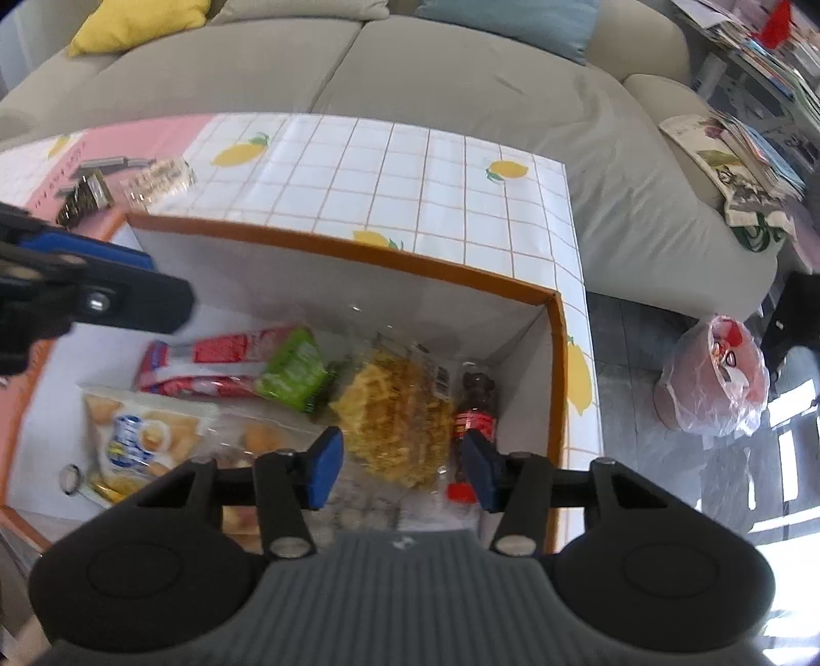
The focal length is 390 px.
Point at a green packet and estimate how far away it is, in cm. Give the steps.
Position in the image: (294, 371)
Opposite edges: (280, 403), (314, 338)
Apparent size = sqrt((314 - 280)^2 + (403 - 338)^2) = 73 px
Real size: about 4.9 cm
Distance = focal length * real size / apparent size = 390 * 4.9 / 73 = 26.2 cm
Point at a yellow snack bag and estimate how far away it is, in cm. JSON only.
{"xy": [394, 415], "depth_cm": 22.7}
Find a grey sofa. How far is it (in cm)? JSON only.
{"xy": [461, 67], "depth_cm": 53.9}
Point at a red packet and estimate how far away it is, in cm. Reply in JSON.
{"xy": [204, 363], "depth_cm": 25.2}
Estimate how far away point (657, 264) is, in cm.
58.3
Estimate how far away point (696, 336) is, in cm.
60.8
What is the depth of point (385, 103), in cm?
47.2
